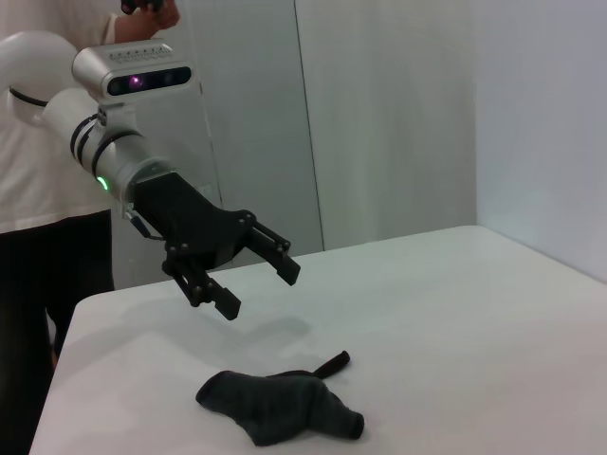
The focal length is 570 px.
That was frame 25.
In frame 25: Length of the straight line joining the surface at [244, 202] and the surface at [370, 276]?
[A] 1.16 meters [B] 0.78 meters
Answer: A
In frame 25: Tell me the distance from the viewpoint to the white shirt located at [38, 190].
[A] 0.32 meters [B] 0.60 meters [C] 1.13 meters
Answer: C
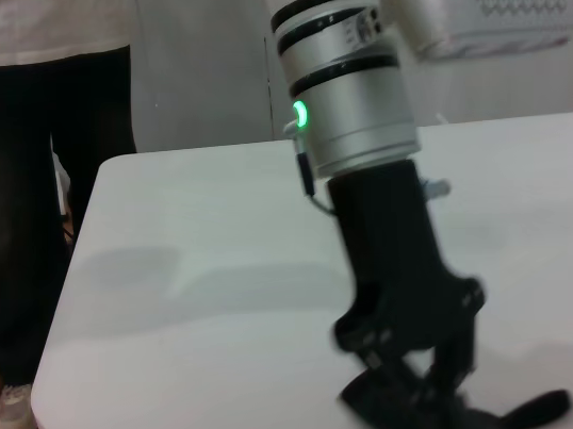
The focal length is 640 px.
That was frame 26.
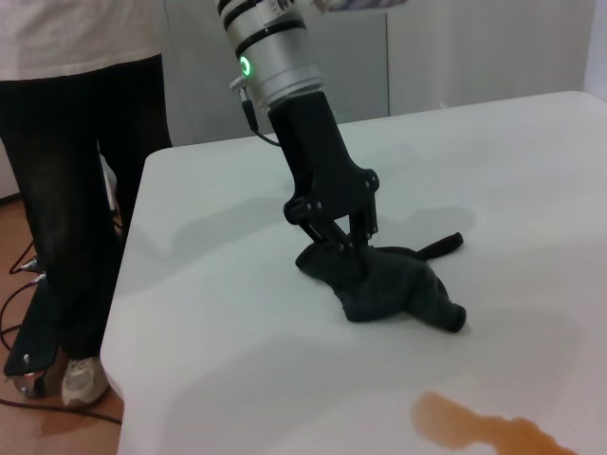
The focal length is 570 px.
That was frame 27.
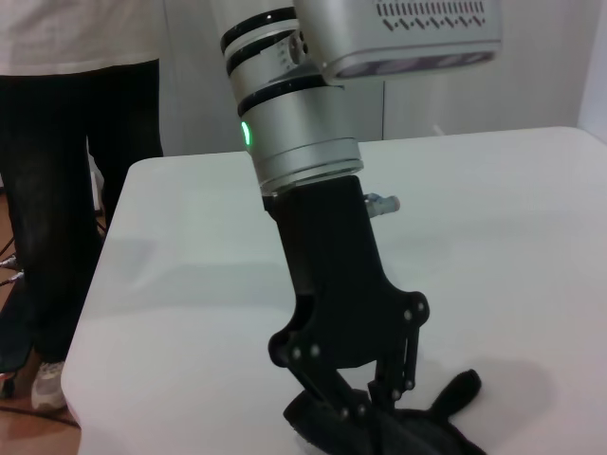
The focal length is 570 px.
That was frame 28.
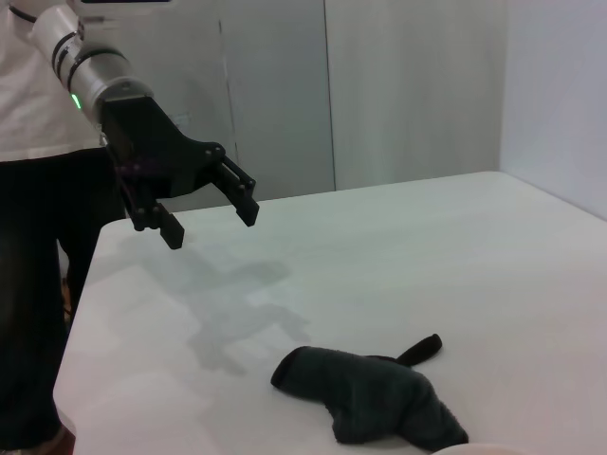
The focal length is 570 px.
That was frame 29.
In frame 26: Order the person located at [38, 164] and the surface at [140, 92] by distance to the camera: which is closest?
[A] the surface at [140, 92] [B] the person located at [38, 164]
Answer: B
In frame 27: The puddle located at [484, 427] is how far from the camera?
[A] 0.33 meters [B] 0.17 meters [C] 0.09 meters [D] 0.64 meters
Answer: A
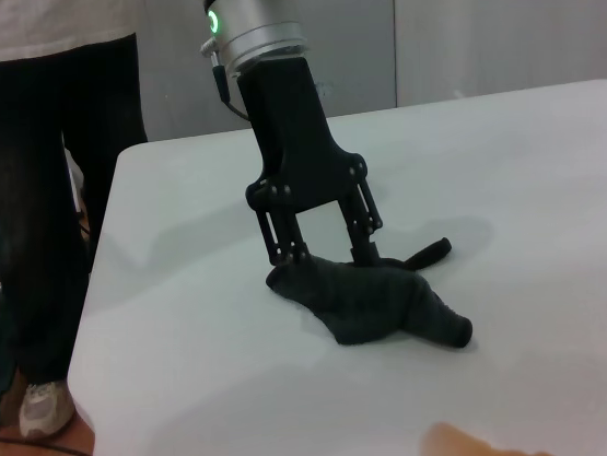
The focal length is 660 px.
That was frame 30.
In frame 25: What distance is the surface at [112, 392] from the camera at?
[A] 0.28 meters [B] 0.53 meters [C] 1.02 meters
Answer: B
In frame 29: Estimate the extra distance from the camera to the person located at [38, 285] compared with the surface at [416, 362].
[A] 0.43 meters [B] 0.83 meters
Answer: B
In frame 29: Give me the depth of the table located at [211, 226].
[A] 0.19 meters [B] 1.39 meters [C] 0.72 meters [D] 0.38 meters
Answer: C
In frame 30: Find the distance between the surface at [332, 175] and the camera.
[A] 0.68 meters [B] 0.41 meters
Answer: B
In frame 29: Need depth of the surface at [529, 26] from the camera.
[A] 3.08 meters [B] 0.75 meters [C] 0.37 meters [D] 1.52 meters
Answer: B
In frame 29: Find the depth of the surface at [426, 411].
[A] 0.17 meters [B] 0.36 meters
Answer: B
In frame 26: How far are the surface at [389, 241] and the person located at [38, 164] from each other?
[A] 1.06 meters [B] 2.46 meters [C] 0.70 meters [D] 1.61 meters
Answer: A
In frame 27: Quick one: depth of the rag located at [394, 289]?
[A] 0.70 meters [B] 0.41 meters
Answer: B
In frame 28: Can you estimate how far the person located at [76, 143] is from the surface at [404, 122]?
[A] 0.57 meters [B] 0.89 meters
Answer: B
